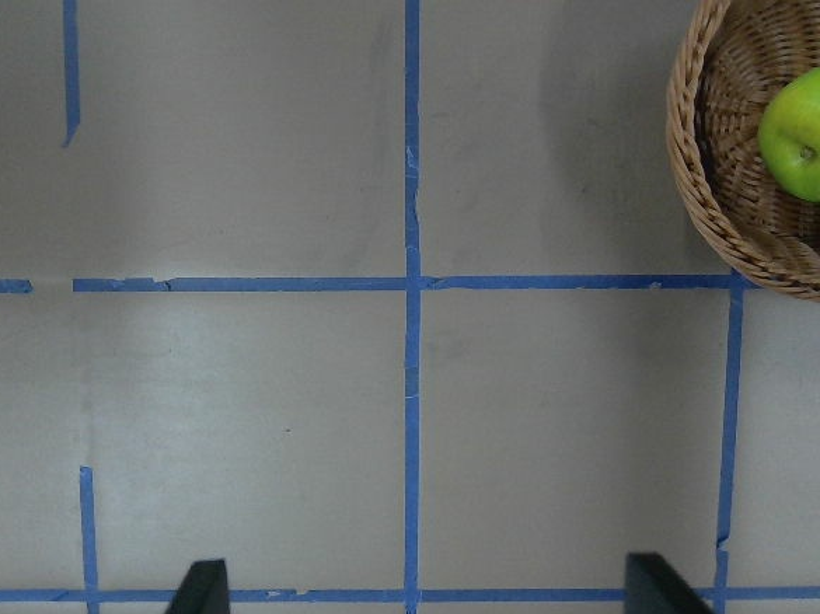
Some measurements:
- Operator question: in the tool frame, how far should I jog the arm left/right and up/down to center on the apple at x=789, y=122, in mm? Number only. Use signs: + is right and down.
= (243, -168)
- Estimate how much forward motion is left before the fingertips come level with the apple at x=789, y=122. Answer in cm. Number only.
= 25.2
